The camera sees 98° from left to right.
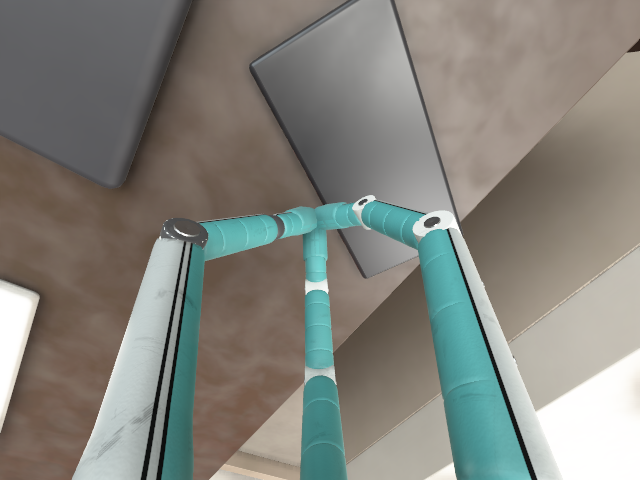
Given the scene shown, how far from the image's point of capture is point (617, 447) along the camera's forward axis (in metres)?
0.36

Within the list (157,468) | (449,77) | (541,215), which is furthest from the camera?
(541,215)

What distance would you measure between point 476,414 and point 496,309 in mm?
439

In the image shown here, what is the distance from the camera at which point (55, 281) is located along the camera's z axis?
236 millimetres

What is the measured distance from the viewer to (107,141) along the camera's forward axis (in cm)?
16.9

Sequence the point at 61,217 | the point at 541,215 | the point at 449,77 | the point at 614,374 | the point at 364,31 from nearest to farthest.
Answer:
the point at 364,31 → the point at 449,77 → the point at 61,217 → the point at 614,374 → the point at 541,215

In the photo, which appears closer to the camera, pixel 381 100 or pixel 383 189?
pixel 381 100

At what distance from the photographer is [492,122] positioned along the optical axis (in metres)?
0.19

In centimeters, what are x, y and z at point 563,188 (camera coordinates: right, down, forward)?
(36.2, -7.7, 41.5)

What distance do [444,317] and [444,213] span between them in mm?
44

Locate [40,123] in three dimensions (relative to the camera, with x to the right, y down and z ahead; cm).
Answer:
(-16.3, -6.8, 16.3)

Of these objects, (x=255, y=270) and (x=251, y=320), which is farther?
(x=251, y=320)

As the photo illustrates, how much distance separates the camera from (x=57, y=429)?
0.33 meters

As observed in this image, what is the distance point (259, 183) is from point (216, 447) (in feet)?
1.21

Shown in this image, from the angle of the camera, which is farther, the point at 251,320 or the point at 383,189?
the point at 251,320

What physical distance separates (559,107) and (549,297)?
271mm

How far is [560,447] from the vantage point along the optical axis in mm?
354

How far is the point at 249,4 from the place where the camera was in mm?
156

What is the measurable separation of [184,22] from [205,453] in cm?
47.1

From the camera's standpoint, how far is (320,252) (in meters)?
0.17

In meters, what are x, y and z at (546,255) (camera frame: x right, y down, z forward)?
(0.315, 0.022, 0.388)

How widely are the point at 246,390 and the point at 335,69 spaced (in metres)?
0.33

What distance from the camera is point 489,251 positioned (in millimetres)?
471
